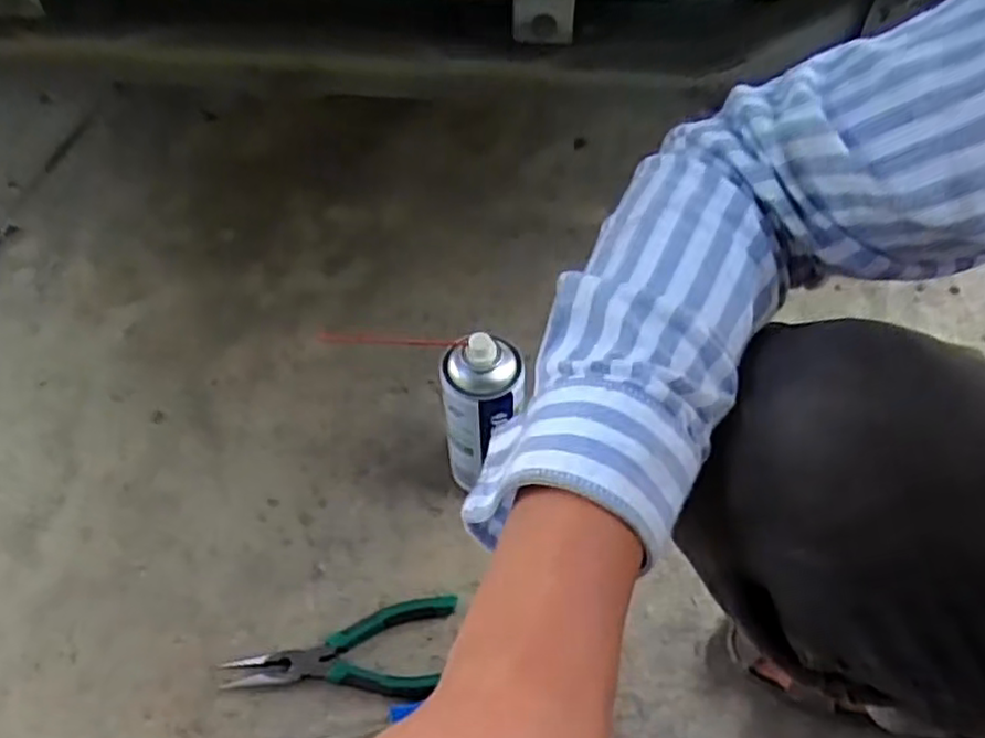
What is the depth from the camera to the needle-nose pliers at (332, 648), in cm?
63.4
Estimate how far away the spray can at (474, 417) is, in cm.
65.6
